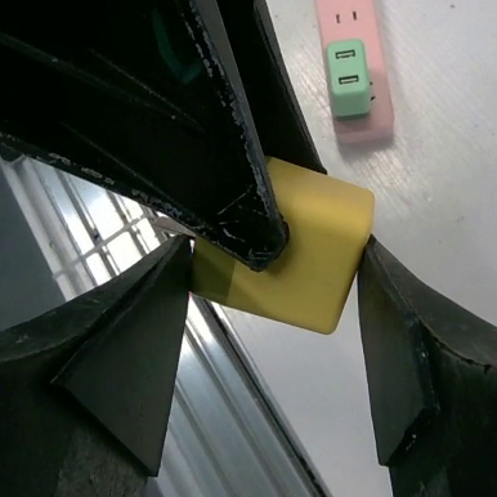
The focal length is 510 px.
Q: Viewed upside down, would the yellow plug @ x=301, y=291 look higher in the photo than the green plug @ x=350, y=85?
A: yes
Q: In top-left-origin pixel coordinates, is the y of the yellow plug @ x=301, y=291 minus the y of the green plug @ x=350, y=85 negative or positive?
A: positive
Q: Should a centred tool travel away from or towards the left side of the frame to grab the green plug @ x=350, y=85?
A: away from
